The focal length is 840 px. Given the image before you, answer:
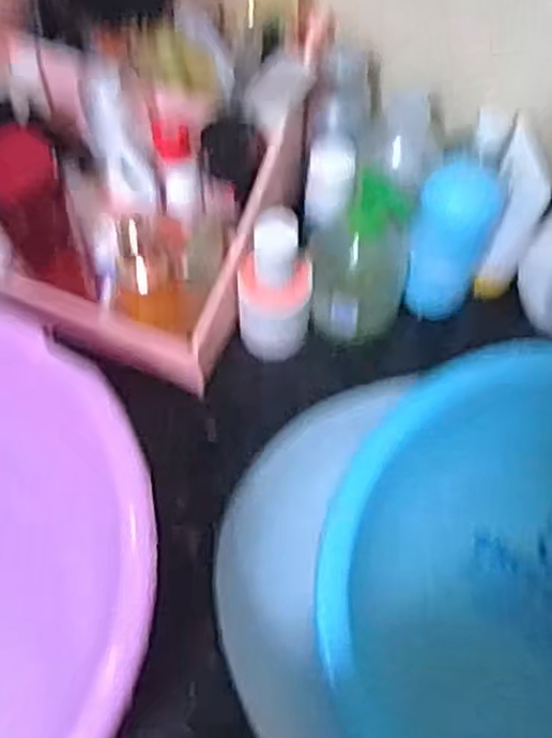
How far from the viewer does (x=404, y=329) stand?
0.649m

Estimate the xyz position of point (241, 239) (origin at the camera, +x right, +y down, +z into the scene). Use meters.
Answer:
(-0.023, -0.087, 0.544)

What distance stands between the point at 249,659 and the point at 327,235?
0.925 feet

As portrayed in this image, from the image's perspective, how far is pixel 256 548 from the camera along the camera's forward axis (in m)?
0.582

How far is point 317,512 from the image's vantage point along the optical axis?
1.966 feet

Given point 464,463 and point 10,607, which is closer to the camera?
point 10,607

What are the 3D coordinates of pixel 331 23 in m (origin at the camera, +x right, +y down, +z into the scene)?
(0.037, -0.233, 0.540)

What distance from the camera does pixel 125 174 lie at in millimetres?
550

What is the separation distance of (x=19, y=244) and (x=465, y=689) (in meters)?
0.427

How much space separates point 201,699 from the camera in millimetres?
521

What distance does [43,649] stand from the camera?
0.530 meters

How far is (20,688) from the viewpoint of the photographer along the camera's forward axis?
1.718 ft

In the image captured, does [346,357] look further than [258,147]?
Yes

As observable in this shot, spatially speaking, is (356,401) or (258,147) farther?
(356,401)

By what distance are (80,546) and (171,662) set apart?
0.091 metres

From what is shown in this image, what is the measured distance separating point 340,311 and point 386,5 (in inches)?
8.09

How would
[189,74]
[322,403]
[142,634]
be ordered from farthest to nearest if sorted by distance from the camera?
1. [322,403]
2. [189,74]
3. [142,634]

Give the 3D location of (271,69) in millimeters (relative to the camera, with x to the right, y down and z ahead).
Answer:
(-3, -191, 514)

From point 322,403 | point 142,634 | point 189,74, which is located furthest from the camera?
point 322,403

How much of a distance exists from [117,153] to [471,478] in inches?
13.77

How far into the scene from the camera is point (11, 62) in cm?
55.7

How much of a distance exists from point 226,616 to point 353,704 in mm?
101

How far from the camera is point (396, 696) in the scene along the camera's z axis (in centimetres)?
58.4
